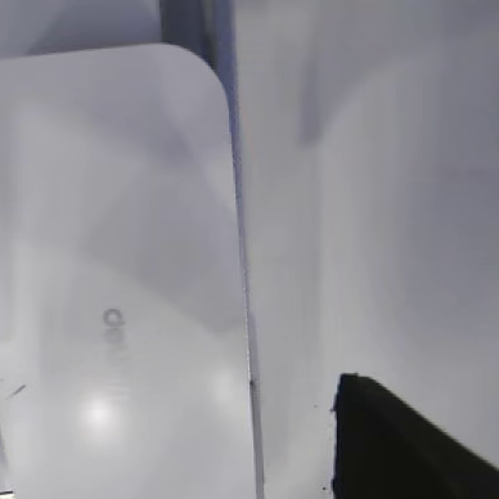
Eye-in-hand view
- In image coordinates where x increases rightward, what sign, negative or positive, does the horizontal displacement from the eraser @ x=107, y=301 to the silver frame rail @ x=192, y=23 have?
= positive
- Scanning the image left to right, which of the eraser @ x=107, y=301 or the silver frame rail @ x=192, y=23 would the arm reach last?
= the silver frame rail
